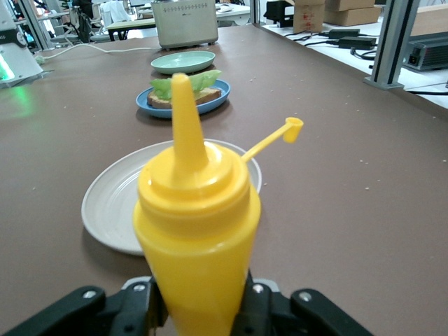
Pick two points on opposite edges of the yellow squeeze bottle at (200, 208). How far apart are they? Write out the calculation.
Actual size ≈ 3.6 cm
Edges: (139, 195), (258, 221)
Size in pixels = √((258 - 139)² + (221 - 195)²) = 122 px
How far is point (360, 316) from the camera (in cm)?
19.4
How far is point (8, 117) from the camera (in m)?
0.616
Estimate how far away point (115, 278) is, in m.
0.238
